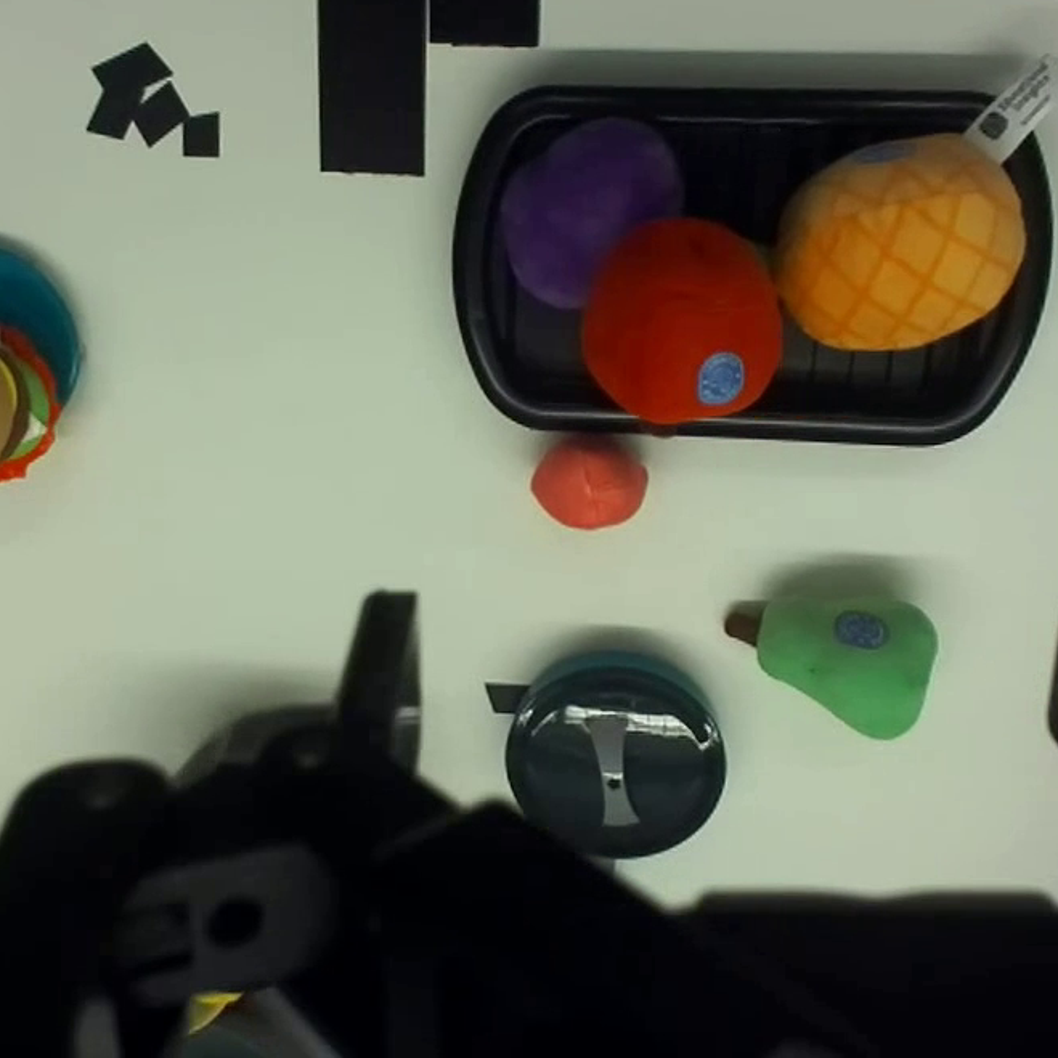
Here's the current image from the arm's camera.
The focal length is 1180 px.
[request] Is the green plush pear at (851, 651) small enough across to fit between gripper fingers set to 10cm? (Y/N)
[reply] Y
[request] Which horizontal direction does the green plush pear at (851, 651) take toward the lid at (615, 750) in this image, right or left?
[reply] Left
